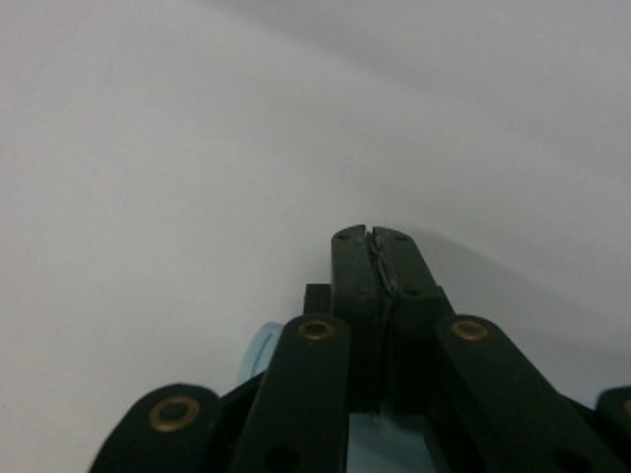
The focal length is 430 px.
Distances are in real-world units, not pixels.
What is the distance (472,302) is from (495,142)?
0.046m

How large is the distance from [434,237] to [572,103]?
0.184ft

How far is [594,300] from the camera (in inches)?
4.29

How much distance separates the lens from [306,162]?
0.127 meters

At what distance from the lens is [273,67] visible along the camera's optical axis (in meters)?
0.135

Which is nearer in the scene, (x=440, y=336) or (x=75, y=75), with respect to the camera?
(x=440, y=336)

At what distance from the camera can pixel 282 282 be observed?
122 millimetres

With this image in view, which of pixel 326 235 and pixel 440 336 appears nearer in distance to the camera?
pixel 440 336

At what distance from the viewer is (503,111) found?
122mm

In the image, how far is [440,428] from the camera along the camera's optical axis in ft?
0.218

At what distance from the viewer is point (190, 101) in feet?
0.449

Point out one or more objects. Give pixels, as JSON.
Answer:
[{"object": "blue case", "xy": [261, 355]}]

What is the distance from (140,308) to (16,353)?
4.0 centimetres

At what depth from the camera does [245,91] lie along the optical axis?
135mm

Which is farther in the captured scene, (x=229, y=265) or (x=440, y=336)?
(x=229, y=265)

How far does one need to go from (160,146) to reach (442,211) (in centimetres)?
8.8

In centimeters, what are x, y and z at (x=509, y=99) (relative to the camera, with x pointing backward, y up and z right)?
(-12.2, 4.0, 5.7)

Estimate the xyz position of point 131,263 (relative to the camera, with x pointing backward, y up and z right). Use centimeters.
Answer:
(-12.9, -0.8, -5.5)
